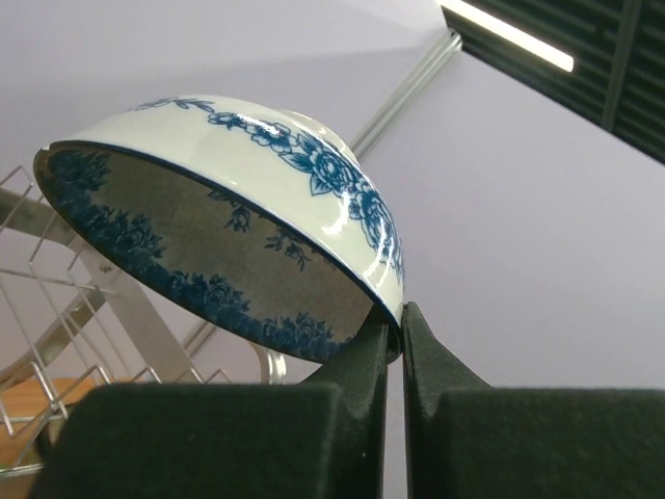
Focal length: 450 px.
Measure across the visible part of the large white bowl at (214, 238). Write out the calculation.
Physical size ≈ 8.8 cm
Edges: (88, 130), (403, 294)
Apparent size = √((403 - 88)² + (294 - 130)²) = 355 px
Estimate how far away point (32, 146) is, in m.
0.499
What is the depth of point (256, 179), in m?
0.100
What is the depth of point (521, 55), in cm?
283.1
